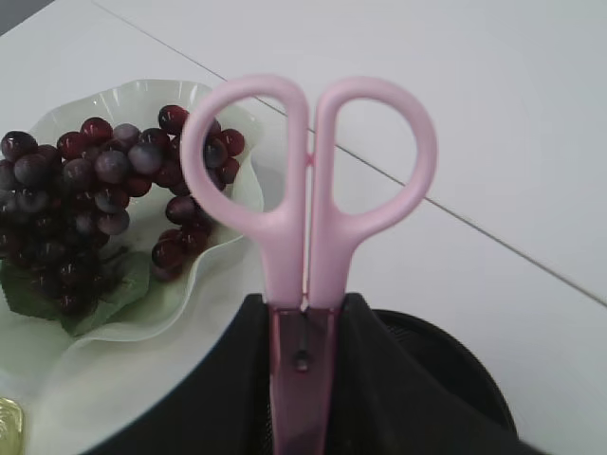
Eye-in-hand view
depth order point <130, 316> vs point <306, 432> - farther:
point <130, 316>
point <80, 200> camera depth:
0.284 m
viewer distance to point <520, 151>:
0.311 m
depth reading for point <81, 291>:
0.293 m
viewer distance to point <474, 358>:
0.149 m
